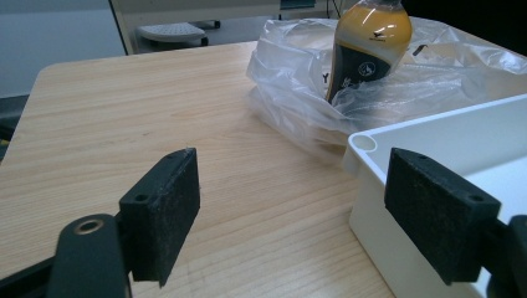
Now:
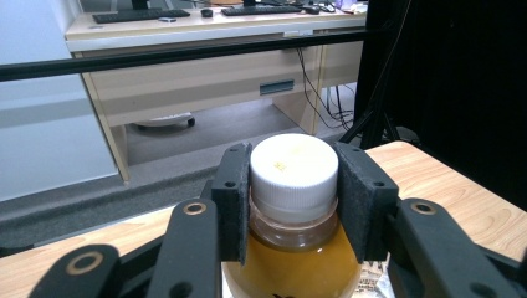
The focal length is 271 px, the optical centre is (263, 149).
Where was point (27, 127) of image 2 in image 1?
[43, 15]
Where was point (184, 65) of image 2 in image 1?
out of view
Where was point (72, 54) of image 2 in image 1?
out of view
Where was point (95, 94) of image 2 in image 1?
out of view
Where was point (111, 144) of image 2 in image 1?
[127, 47]
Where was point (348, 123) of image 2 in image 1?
hidden
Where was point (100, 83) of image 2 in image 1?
out of view
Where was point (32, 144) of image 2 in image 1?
[49, 36]
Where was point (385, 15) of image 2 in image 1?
out of view
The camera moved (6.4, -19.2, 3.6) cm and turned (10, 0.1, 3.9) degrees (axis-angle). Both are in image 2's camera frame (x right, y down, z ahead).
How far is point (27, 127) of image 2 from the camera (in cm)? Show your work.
Match in image 1: (43, 15)
Lens distortion: small
With the camera's turn undone = (43, 15) rotated by (-10, -0.1, -3.9) degrees = (49, 83)
Parallax in y = 83 − 127 = -44 px
Pixels from centre = 83 − 149 = -66 px
Depth = (focal length × move down − pixels from centre × move ahead) / parallax = (271 × (-19.2) − (-66) × 3.6) / (-44) = (-5203.2 − (-237.6)) / (-44) = -4965.6 / (-44) = 112.9 cm
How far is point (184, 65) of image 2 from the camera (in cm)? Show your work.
Match in image 1: out of view, so can't triangulate
Depth ≈ 128.0 cm
